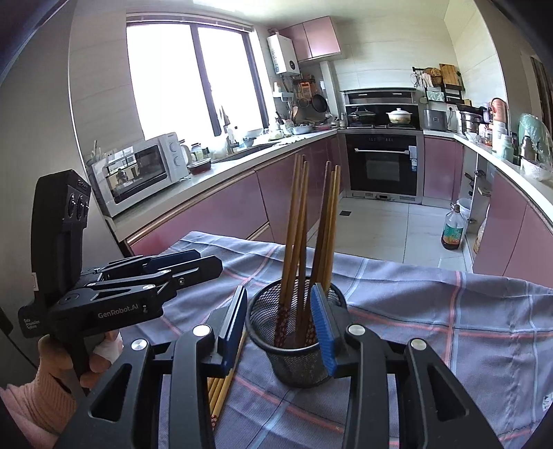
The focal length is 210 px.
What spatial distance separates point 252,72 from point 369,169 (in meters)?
1.667

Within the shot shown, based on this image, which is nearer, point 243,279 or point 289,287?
point 289,287

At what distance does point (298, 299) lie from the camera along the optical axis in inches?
7.90

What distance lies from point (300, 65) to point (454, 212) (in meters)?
2.384

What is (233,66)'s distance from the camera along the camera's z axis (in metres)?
1.561

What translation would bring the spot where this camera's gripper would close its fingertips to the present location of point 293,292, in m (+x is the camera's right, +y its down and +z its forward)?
(0.015, 0.015, 0.073)

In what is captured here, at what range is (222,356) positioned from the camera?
0.224 feet

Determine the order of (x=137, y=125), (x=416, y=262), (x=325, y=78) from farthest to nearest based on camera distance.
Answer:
1. (x=325, y=78)
2. (x=416, y=262)
3. (x=137, y=125)

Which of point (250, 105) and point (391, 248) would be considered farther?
point (250, 105)

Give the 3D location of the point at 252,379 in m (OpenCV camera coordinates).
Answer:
(-0.029, 0.163, 0.207)

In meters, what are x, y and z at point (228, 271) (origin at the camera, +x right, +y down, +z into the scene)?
(-0.092, 0.062, 0.388)

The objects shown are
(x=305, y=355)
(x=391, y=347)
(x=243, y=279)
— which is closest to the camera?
(x=391, y=347)

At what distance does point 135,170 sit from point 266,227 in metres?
0.758

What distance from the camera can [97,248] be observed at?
423mm

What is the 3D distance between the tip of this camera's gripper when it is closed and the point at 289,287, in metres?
0.069

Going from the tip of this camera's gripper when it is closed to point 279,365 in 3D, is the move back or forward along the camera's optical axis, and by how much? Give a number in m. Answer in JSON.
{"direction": "forward", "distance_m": 0.042}

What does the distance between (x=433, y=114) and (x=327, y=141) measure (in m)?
1.169

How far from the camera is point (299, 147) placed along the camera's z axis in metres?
1.399

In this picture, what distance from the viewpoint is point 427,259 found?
48.20 inches

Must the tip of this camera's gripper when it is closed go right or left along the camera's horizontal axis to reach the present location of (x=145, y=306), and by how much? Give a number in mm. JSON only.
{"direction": "left", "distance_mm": 74}

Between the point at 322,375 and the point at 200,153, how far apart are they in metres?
1.502

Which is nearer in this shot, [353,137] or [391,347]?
[391,347]

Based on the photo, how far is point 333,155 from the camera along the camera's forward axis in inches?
77.22

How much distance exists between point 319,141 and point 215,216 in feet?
4.142

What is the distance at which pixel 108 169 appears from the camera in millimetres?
617

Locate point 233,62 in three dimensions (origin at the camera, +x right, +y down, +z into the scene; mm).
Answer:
(-441, -1775, 1552)

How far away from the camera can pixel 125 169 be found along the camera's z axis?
2.238ft
